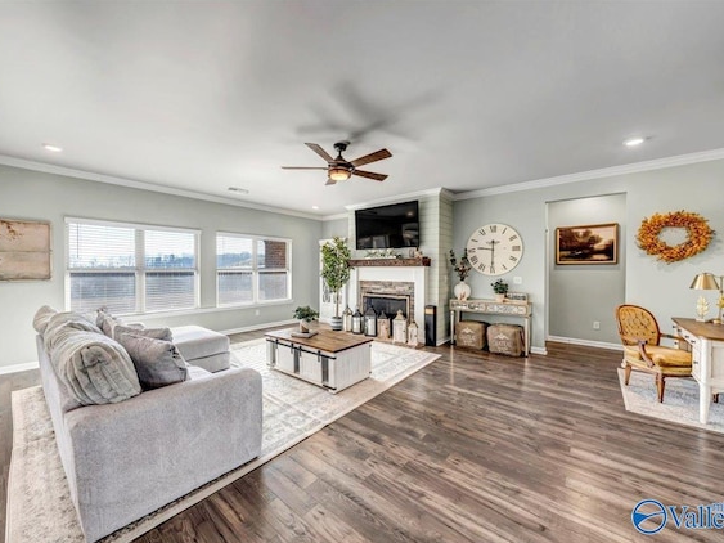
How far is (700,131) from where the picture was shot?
322cm

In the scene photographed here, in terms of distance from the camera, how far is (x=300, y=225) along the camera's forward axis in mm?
7552

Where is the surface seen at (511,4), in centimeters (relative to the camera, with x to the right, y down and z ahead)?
(77, -139, 162)

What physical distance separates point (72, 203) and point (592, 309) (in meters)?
8.39

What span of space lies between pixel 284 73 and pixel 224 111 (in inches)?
33.3

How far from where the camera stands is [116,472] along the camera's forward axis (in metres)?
1.49

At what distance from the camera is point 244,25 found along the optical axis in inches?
67.9

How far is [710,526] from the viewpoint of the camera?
1.66m

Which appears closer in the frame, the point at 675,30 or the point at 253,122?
the point at 675,30

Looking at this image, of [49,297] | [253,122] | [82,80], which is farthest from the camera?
[49,297]

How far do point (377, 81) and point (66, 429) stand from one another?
2.83 meters

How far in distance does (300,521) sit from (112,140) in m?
4.04

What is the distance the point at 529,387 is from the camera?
3.48 metres

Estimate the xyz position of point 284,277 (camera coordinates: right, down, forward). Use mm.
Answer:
(-1869, 140, 7259)

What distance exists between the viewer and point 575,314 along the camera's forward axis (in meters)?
5.55

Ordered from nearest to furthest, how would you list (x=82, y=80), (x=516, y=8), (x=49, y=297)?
(x=516, y=8)
(x=82, y=80)
(x=49, y=297)

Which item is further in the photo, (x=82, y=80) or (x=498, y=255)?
(x=498, y=255)

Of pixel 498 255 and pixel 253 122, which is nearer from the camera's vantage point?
pixel 253 122

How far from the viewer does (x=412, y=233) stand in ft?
18.2

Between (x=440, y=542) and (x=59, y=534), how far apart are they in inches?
75.5

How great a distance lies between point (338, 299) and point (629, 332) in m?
4.93

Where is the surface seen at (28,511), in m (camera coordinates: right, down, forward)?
(-1.84, 1.32, 1.62)

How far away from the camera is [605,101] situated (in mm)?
2589
